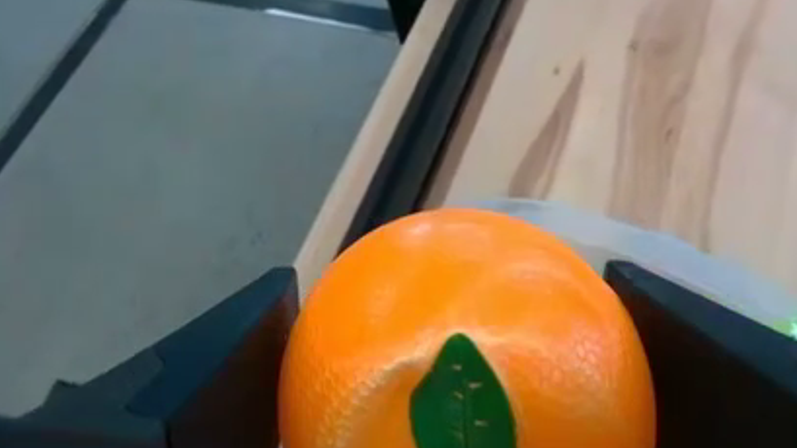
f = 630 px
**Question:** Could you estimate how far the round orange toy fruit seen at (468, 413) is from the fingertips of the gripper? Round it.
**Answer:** Around 4 cm, I'd say.

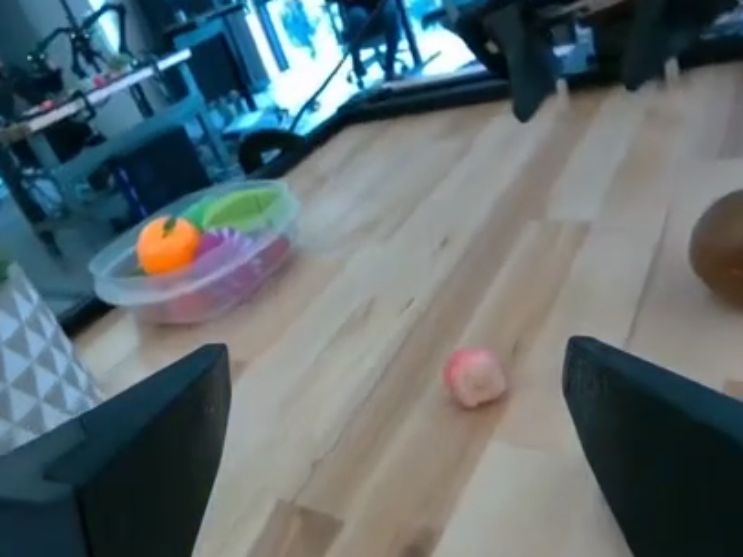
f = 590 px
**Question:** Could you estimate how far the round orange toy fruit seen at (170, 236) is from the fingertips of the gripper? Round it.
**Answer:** Around 39 cm, I'd say.

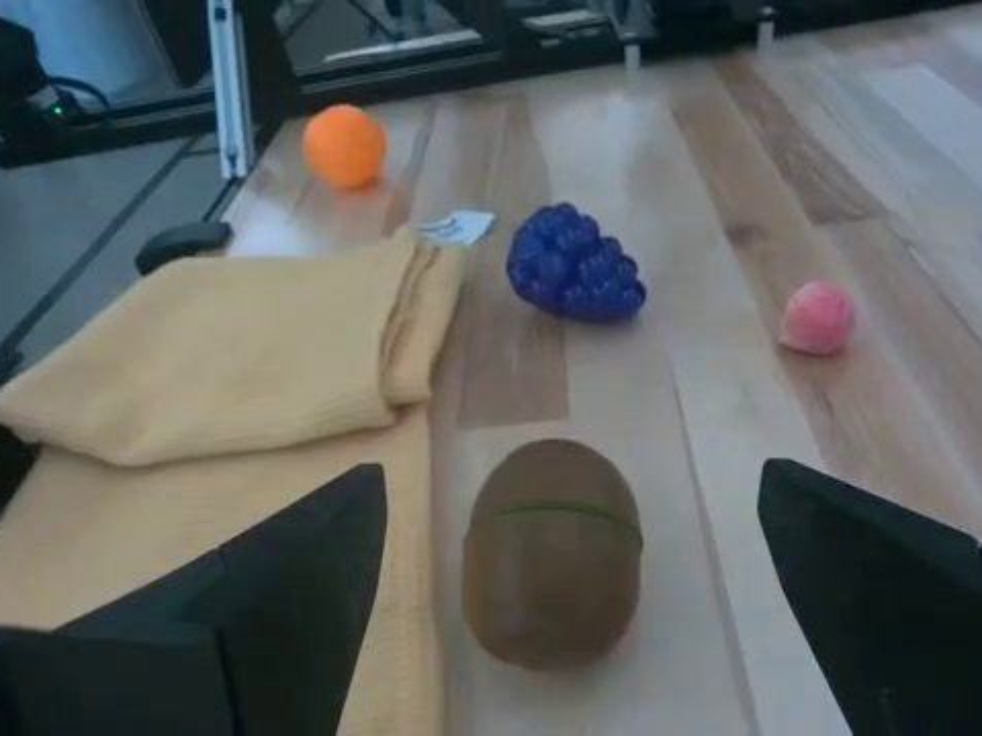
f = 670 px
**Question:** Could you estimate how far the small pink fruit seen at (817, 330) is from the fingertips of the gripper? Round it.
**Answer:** Around 19 cm, I'd say.

